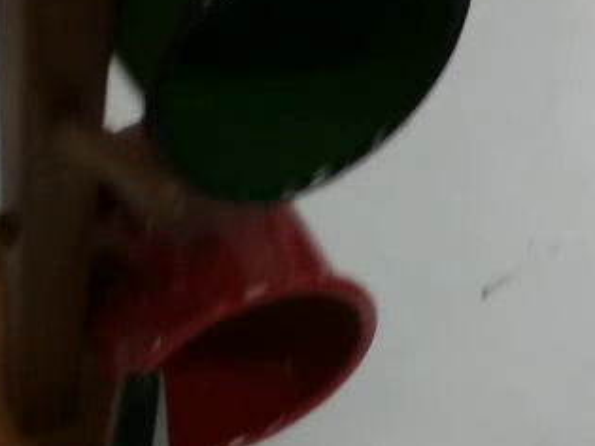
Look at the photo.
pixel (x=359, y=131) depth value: 0.310 metres
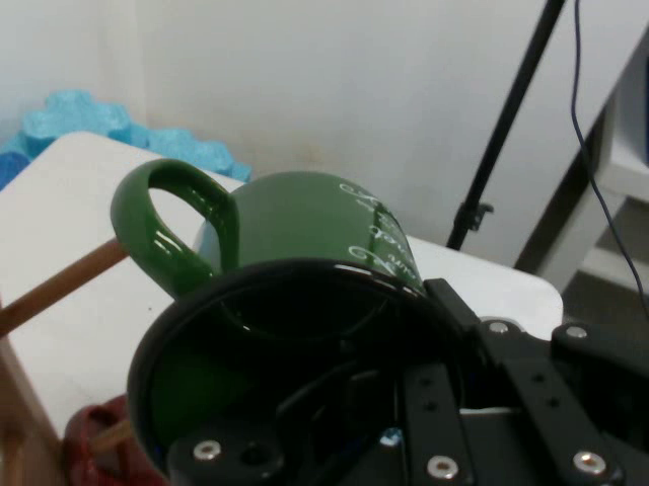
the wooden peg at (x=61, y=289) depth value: 0.240 metres
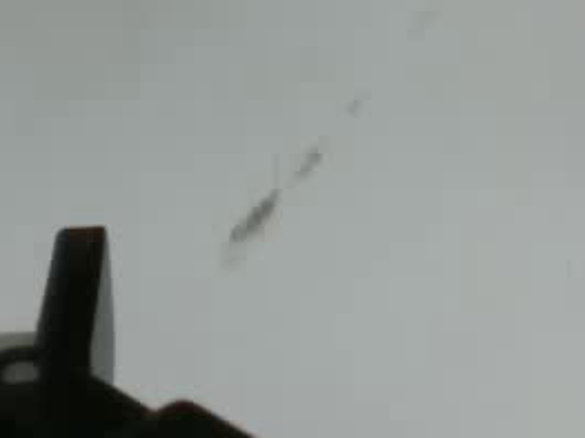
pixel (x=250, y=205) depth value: 0.422 metres
